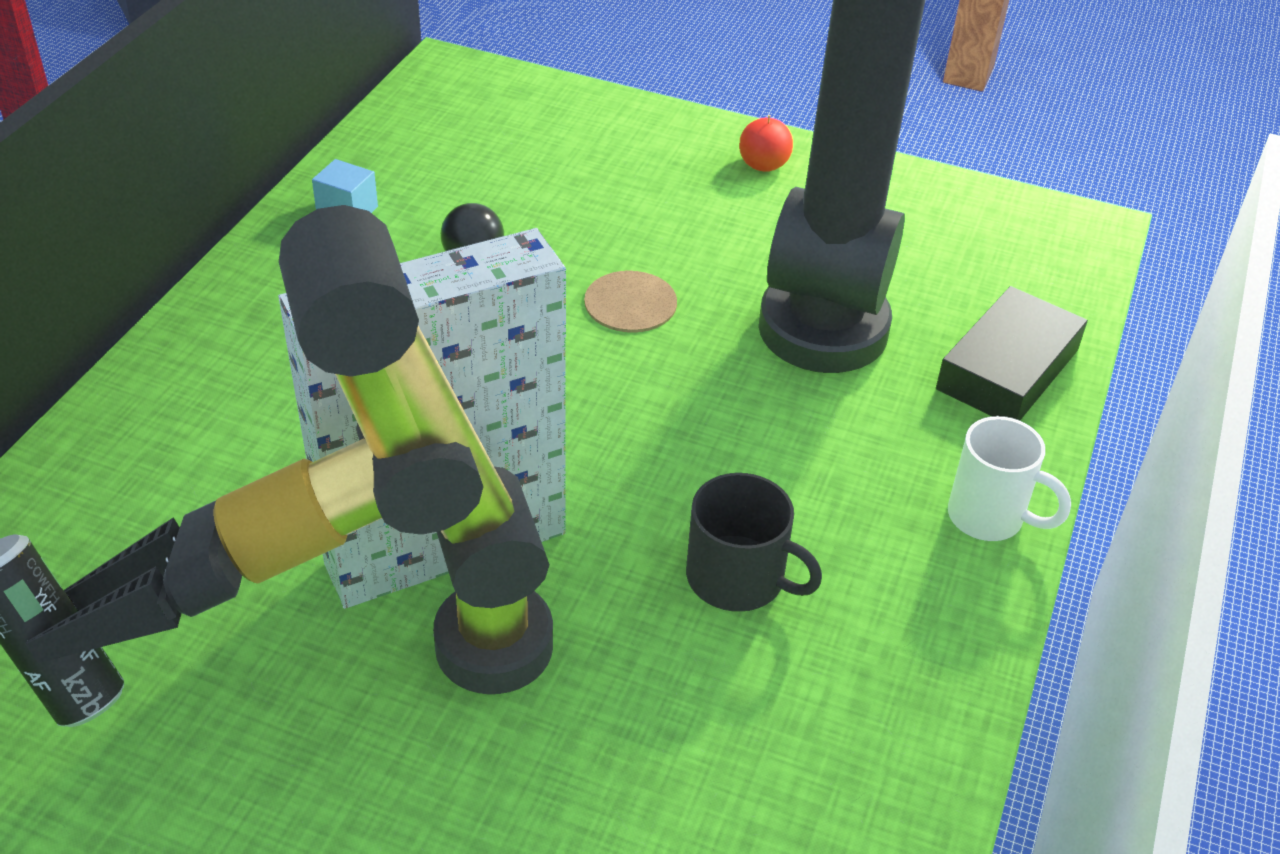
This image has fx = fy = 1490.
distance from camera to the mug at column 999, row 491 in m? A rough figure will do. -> ~1.3 metres
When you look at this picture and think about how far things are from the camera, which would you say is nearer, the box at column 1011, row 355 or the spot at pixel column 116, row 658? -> the spot at pixel column 116, row 658
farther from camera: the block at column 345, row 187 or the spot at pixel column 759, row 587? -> the block at column 345, row 187
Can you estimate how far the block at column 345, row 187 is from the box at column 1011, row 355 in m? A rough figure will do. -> ~0.7 metres
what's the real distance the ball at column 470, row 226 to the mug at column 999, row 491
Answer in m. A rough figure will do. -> ~0.6 metres
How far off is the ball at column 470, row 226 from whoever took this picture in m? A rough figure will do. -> ~1.5 metres
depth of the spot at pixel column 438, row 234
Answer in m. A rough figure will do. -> ~1.6 metres
